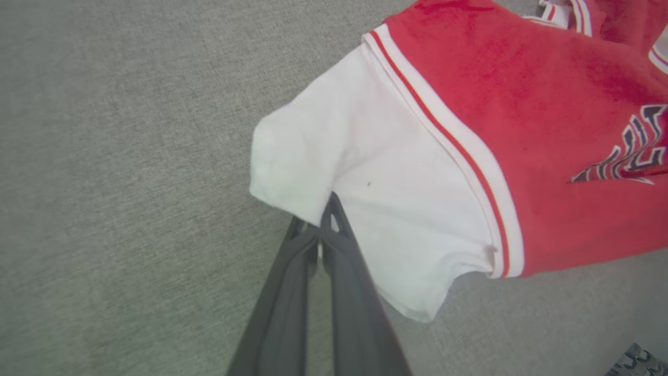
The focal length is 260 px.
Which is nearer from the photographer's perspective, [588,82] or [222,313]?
[222,313]

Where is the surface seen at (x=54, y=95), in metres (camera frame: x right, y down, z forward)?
(-0.148, -0.045, 0.129)

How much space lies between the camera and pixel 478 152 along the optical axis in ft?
0.461

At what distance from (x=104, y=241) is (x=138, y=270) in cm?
2.2

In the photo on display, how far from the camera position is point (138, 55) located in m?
0.141

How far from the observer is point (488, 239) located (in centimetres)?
13.5

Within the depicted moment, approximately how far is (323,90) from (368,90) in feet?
0.089

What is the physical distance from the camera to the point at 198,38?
14.8 centimetres

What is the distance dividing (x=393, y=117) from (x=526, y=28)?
9.8 centimetres

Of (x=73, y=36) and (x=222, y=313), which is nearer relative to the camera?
(x=222, y=313)

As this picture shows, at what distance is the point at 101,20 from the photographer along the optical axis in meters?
0.144

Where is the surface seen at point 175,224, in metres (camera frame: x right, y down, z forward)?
(-0.075, 0.021, 0.121)

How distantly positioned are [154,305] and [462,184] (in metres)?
0.163

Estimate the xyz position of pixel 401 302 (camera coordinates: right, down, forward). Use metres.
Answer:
(0.035, 0.061, 0.128)

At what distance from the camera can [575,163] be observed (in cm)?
14.4

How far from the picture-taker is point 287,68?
151 millimetres

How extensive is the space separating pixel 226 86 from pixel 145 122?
4.5 cm

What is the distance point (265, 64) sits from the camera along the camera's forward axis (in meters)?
0.149

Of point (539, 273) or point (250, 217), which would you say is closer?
point (250, 217)

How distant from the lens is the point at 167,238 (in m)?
0.119

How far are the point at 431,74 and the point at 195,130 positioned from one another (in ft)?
0.445
